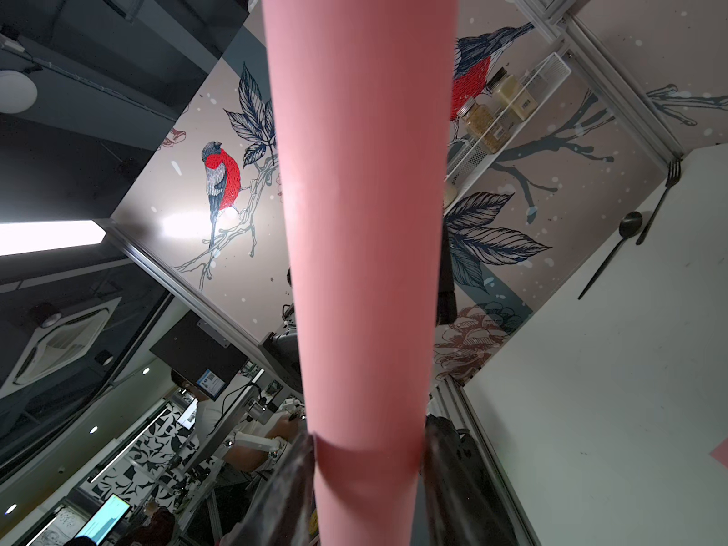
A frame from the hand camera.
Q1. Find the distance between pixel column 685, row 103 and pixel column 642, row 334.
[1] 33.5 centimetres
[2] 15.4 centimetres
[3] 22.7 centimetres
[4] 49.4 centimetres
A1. 4

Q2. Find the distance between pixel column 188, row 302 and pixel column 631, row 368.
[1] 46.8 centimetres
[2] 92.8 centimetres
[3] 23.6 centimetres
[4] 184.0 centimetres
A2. 2

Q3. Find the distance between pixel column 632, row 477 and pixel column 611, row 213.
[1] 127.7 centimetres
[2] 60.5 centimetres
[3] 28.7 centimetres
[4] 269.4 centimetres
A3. 2

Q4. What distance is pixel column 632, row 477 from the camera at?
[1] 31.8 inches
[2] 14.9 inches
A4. 2

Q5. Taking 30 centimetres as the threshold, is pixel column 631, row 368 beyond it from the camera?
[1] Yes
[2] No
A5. 1

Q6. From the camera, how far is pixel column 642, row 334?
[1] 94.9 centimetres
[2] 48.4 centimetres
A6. 2

